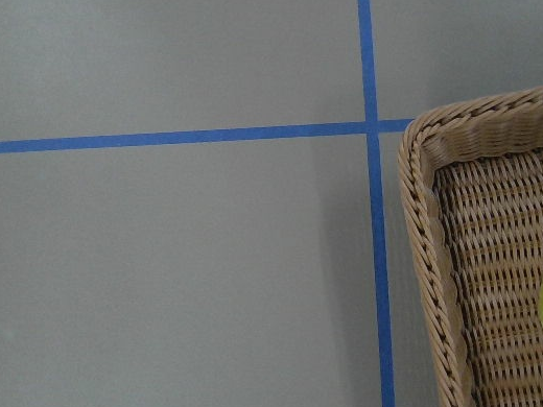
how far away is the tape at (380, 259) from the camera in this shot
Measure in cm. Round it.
39 cm
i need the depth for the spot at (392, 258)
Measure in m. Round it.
0.39 m
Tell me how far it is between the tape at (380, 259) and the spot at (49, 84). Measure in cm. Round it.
32 cm
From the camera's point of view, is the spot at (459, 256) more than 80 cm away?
no
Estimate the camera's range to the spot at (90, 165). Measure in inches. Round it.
16 in
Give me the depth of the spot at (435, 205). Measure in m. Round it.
0.37 m
